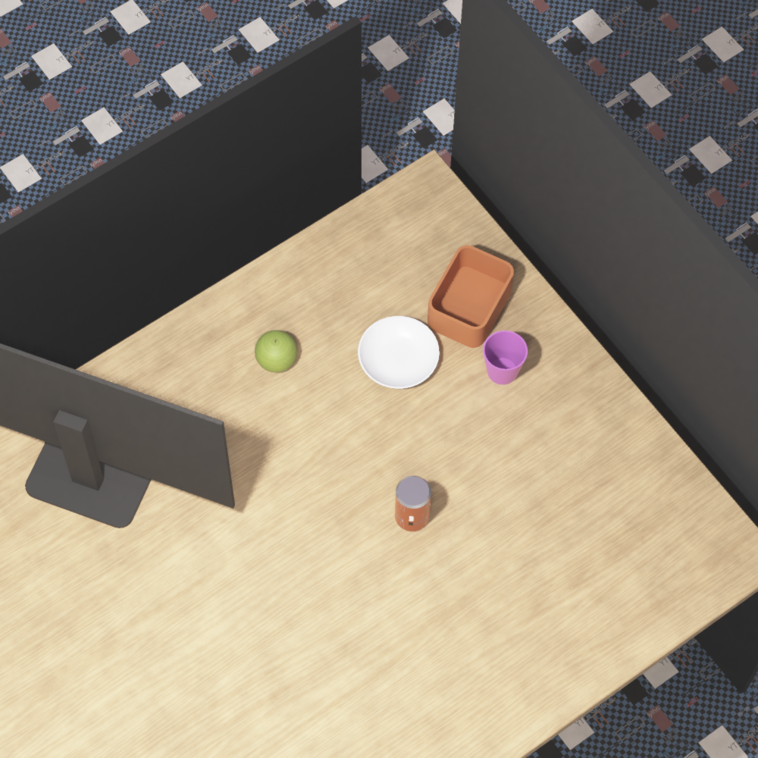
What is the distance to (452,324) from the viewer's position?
4111mm

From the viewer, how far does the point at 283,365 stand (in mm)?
4086

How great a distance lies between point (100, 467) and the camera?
3967 millimetres

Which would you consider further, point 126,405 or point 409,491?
point 409,491

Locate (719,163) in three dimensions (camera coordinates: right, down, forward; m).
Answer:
(0.868, -0.549, 5.378)

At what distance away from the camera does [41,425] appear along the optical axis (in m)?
3.893

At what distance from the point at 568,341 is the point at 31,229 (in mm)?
1084

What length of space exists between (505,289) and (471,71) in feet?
1.409

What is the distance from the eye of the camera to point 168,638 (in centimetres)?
389.2

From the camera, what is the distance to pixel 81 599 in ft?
12.877

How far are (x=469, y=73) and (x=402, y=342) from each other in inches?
21.37

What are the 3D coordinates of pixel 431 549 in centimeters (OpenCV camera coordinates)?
(9.9, 32.0, 397.4)

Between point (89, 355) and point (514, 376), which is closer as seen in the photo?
point (514, 376)

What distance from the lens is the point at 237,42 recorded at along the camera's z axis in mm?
5528

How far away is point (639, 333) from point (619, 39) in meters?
1.635

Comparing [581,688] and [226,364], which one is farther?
[226,364]

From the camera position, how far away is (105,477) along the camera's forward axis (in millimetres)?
4022
